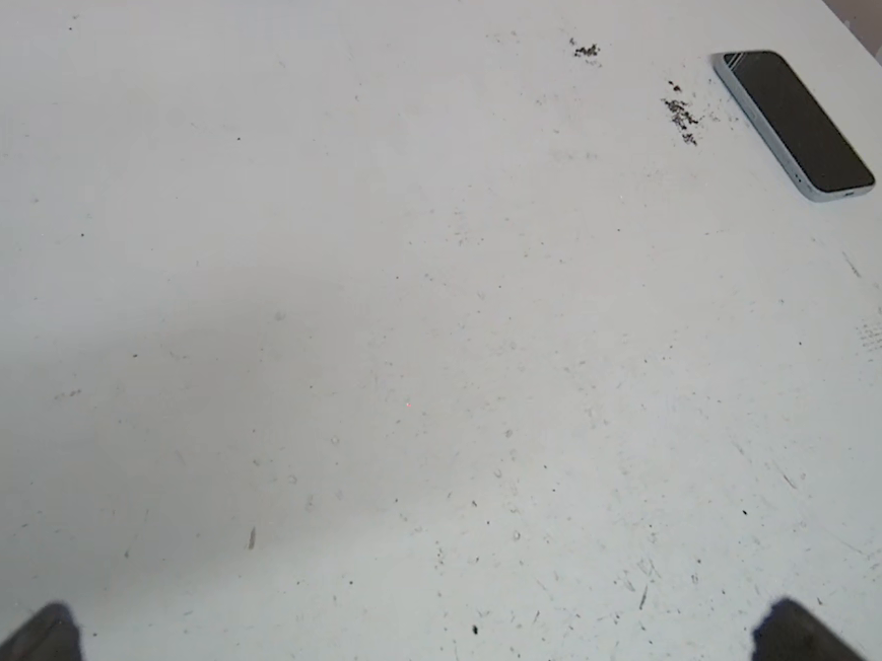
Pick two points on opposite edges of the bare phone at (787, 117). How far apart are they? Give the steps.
Physical span ≈ 14.8 cm
Edges: (739, 52), (846, 196)
Span in pixels = √((846 - 739)² + (196 - 52)²) = 179 px
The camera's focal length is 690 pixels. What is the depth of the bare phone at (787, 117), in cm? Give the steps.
Distance = focal length × physical span / span in pixels = 690 × 14.8 / 179 = 57.1 cm
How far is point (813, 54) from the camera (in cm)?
65.7
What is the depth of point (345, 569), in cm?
30.6
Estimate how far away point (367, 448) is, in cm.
33.9
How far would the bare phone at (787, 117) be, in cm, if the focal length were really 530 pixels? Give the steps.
Distance = focal length × physical span / span in pixels = 530 × 14.8 / 179 = 43.8 cm
